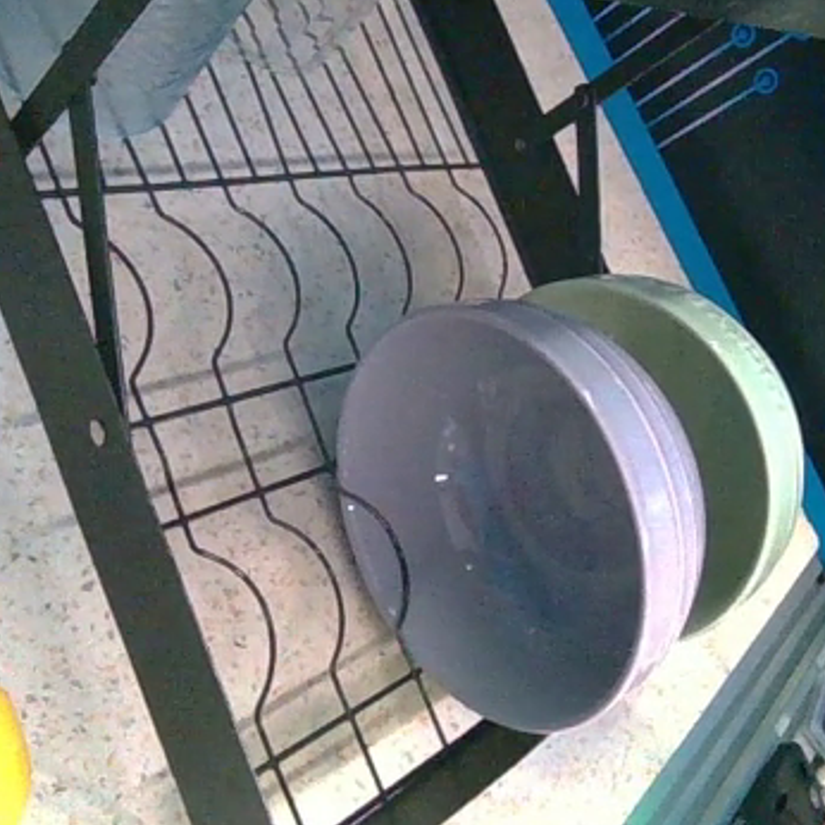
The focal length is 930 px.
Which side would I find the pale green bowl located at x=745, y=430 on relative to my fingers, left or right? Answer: Hmm, right.
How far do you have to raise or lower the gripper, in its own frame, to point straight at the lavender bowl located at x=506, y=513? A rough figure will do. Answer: The gripper should go 14 cm down.
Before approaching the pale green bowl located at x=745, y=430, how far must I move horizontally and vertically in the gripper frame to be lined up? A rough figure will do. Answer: It's 9 cm right and 9 cm down.
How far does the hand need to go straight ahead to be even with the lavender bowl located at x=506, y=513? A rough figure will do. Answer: Close to 25 cm.
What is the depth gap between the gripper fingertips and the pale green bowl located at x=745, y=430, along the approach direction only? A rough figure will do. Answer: Estimated 22 cm.
